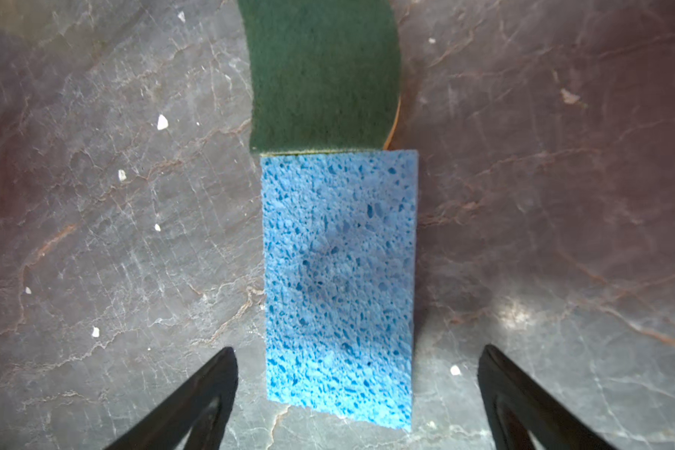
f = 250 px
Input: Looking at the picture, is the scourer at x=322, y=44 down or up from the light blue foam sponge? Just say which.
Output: up
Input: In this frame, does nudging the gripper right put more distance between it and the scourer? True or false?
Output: true
